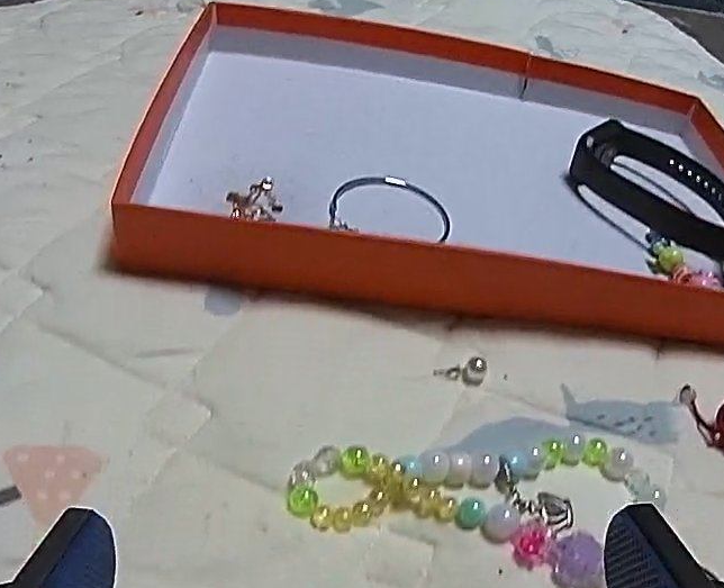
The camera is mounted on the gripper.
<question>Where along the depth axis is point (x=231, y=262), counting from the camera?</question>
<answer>About 9.1 in</answer>
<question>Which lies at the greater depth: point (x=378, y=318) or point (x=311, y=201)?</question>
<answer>Point (x=311, y=201)</answer>
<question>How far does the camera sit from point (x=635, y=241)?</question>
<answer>About 12.0 in</answer>
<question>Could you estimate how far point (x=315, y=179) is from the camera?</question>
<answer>About 11.5 in</answer>
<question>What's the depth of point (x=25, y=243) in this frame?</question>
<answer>About 9.4 in</answer>
